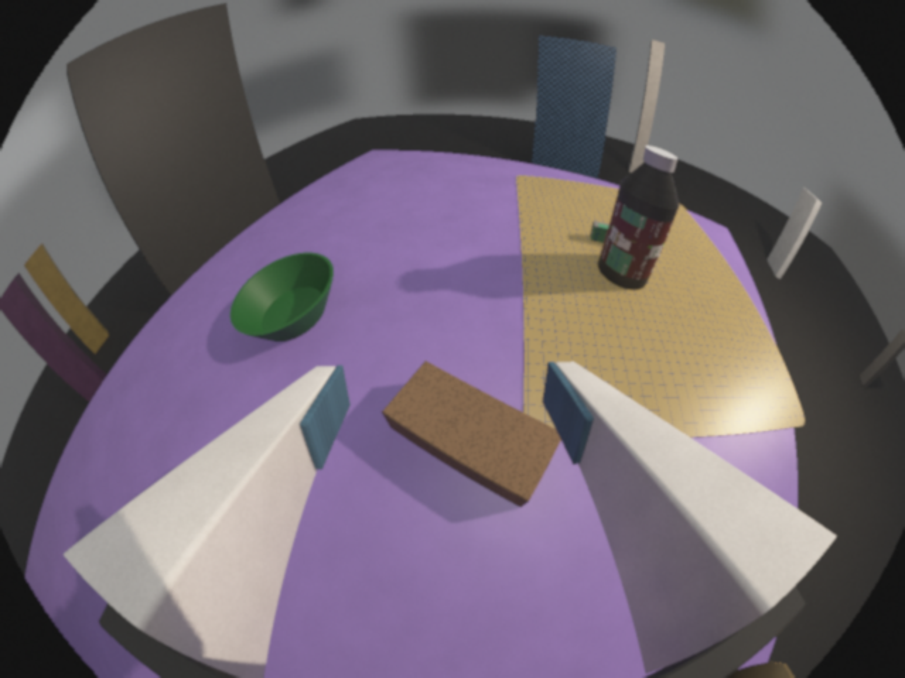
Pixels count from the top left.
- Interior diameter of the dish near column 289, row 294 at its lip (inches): 4.1
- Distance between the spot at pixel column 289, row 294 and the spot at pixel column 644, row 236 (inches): 13.8
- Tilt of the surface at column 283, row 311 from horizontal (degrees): 0
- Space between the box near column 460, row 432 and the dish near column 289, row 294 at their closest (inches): 4.1
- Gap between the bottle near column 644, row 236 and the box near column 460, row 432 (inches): 7.3
